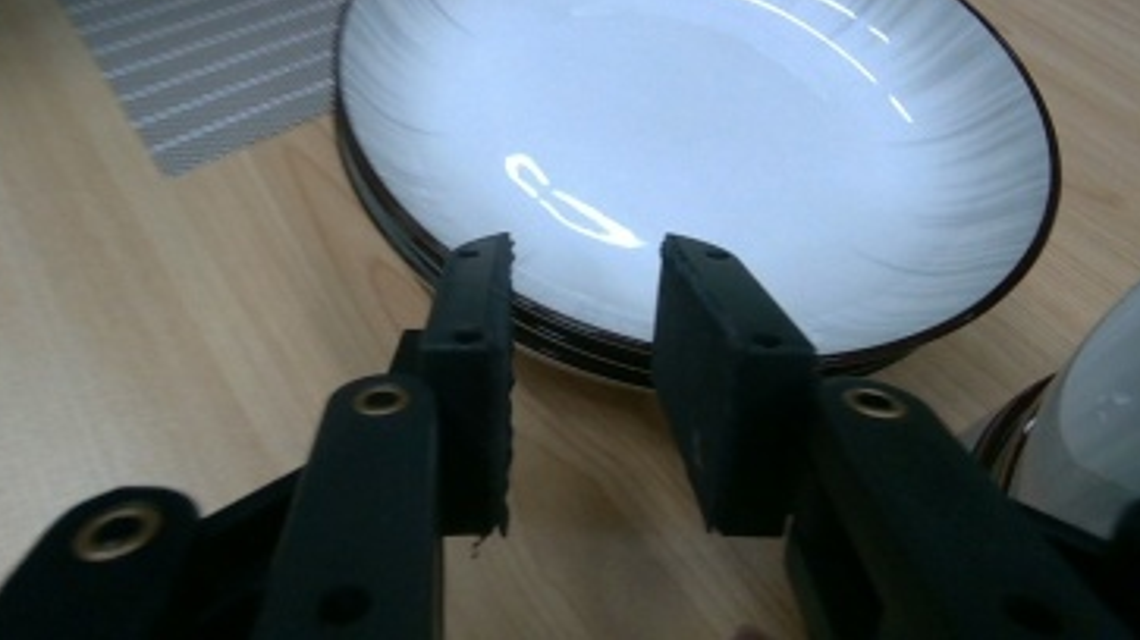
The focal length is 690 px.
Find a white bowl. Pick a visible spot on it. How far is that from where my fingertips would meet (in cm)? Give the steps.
Where the fingertips would meet: at (570, 301), depth ≈ 11.2 cm
White bowl: at (648, 61), depth ≈ 22.5 cm
Ahead = object depth - fingertip depth = 22.5 - 11.2 = 11.3 cm
Right of the fingertips ≈ 3.5 cm
Down from the fingertips ≈ -7.3 cm
Total distance = √(ahead² + right² + down²) = √(11.3² + 3.5² + (-7.3)²) = 13.9 cm
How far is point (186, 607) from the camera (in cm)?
5.5
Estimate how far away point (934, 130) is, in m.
0.195
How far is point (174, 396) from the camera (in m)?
0.160
